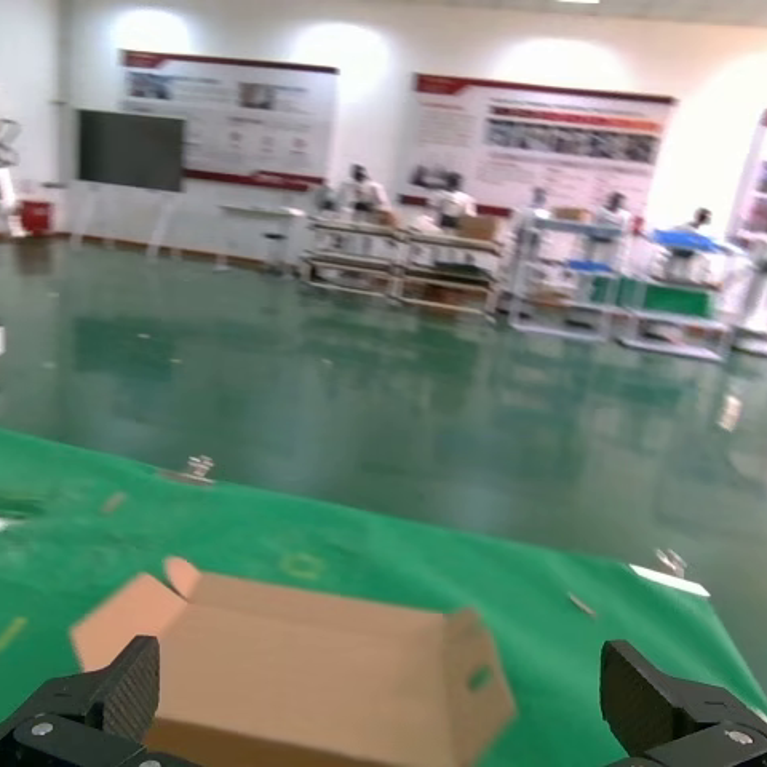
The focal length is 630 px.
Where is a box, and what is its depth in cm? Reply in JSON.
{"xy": [278, 678], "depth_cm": 46.9}
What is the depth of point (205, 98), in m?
5.957
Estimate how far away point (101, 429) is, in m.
2.549
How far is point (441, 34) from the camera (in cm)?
549.8
